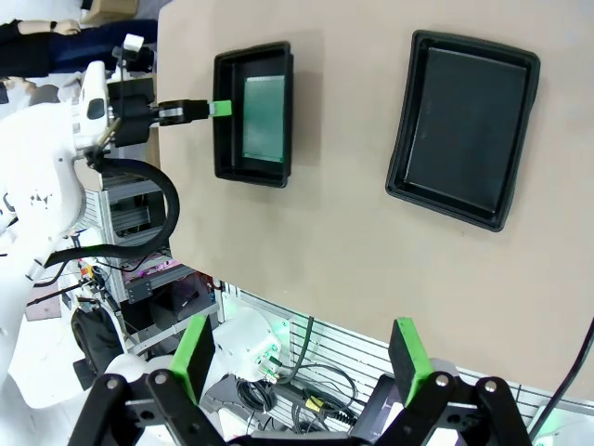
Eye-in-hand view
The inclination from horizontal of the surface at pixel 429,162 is 2 degrees.
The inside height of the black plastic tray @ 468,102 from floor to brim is 1.2 inches.
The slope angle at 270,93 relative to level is 3 degrees.
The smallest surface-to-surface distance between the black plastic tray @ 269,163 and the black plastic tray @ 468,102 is 5.2 inches.
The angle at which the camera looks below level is 50 degrees.
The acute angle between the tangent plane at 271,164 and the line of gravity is 86 degrees.
